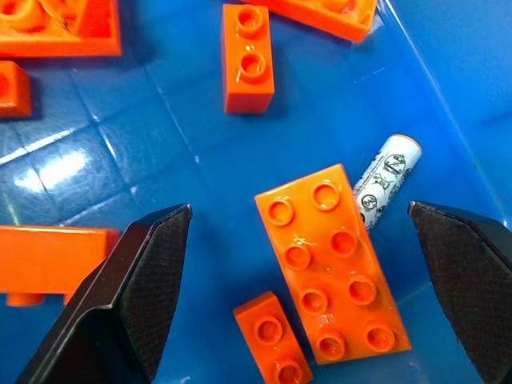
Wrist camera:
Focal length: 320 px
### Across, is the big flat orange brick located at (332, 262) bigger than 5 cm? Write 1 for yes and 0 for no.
0

